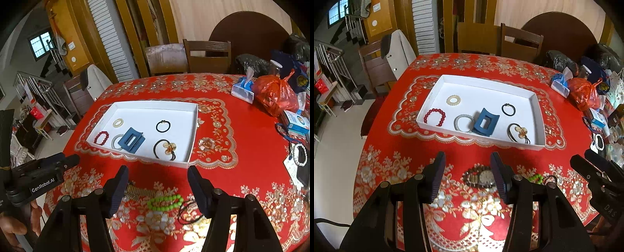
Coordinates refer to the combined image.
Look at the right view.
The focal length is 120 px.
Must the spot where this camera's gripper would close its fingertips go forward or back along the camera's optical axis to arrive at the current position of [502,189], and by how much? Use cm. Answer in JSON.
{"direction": "back", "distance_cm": 5.7}

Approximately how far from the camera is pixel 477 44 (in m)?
0.84

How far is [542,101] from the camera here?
1.290ft

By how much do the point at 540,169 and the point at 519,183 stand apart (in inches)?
10.02

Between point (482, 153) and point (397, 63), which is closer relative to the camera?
point (482, 153)

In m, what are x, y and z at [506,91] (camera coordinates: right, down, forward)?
(0.138, -0.125, 0.392)

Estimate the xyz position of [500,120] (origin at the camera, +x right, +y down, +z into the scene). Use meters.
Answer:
(0.095, -0.019, 0.331)

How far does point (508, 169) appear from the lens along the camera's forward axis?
0.09 metres

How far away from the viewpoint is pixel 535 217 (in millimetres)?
187

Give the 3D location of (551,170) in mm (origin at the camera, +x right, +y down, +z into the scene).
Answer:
(231, 120, 253)

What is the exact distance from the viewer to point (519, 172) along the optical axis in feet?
0.83

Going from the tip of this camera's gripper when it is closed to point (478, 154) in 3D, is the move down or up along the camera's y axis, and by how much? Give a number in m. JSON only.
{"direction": "down", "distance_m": 0.031}

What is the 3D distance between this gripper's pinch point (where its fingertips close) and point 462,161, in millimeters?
144

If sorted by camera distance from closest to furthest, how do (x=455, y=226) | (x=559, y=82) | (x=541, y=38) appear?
(x=455, y=226) → (x=559, y=82) → (x=541, y=38)

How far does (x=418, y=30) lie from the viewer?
747 mm

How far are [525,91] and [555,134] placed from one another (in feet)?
0.60

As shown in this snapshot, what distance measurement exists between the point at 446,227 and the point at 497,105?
1.165 ft

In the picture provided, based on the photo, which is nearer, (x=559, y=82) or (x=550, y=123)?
(x=550, y=123)

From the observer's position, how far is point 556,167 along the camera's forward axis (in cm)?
25.7

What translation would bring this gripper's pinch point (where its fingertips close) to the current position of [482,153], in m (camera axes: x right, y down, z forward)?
(0.034, 0.028, 0.148)

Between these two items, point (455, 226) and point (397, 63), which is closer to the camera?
point (455, 226)

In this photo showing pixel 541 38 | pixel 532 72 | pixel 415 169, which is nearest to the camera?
pixel 415 169

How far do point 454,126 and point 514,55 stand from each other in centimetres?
89.6

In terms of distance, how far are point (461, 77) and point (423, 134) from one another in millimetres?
229

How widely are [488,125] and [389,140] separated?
11.03 inches

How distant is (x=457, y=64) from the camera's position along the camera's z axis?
0.50 meters

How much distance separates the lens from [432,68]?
47.9cm
